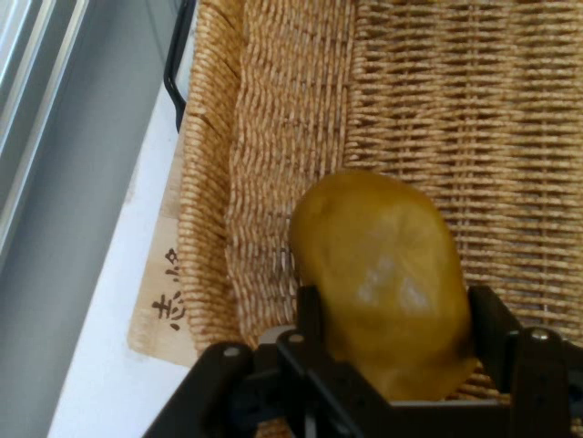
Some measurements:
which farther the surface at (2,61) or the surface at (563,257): surface at (2,61)
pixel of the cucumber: cucumber not found
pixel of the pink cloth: no pink cloth in this image
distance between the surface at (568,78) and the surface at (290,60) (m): 0.12
